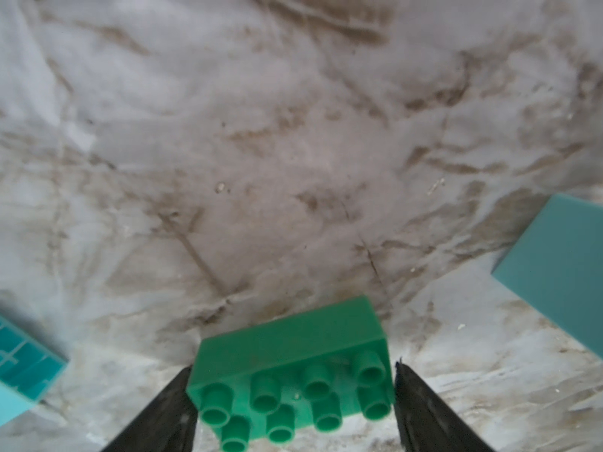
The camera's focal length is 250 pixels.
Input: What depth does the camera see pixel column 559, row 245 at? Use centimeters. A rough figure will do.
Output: about 8 cm
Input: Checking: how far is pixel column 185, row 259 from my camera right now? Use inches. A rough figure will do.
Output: about 3 in
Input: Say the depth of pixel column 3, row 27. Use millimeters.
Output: about 58 mm
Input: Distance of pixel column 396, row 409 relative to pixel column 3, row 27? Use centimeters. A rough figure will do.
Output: about 15 cm
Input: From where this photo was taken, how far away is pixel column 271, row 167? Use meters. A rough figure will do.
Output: about 0.07 m
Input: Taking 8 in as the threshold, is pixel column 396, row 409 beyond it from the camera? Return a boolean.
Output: false
